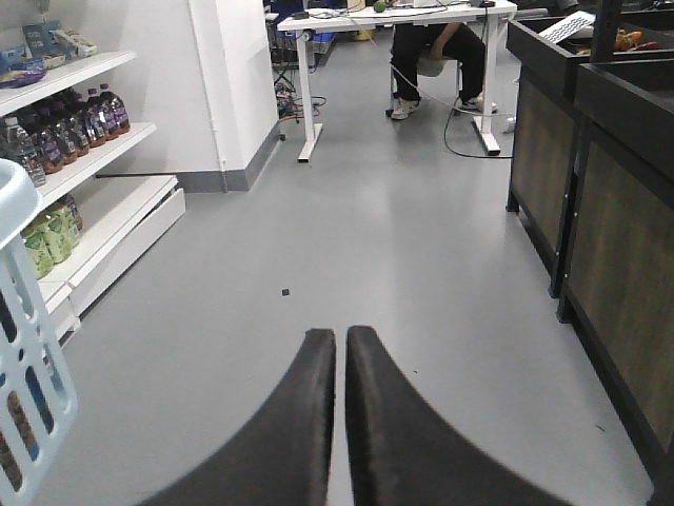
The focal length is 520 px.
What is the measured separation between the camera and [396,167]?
283.0 centimetres

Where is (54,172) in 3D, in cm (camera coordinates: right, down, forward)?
(-97.9, -22.8, 184.7)

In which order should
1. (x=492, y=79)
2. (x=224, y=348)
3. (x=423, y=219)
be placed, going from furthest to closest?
(x=492, y=79)
(x=423, y=219)
(x=224, y=348)

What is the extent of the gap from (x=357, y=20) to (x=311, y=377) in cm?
287.8

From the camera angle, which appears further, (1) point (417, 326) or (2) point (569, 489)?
(1) point (417, 326)

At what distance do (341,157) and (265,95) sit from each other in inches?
23.41

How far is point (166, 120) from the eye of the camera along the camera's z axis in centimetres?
256.9

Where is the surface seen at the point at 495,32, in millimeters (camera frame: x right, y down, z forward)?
(831, -1058, 2711)

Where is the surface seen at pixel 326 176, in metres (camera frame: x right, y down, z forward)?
(-0.040, -0.324, 2.785)

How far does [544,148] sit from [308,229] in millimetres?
998

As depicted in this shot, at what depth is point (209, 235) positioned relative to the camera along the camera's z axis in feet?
7.480

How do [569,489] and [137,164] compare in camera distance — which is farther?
[137,164]

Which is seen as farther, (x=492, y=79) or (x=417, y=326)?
(x=492, y=79)

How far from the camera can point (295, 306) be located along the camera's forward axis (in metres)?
1.767

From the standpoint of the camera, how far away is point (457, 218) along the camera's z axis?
7.344ft

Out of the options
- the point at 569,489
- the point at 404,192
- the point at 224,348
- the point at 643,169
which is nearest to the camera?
the point at 643,169

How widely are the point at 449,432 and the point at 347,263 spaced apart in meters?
1.908

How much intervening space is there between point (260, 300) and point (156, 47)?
1352mm

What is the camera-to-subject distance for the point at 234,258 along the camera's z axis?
6.815 feet

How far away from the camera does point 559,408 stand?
51.26 inches

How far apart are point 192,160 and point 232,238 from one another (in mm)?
649

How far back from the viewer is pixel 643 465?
3.705ft

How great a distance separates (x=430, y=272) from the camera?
188.0 cm
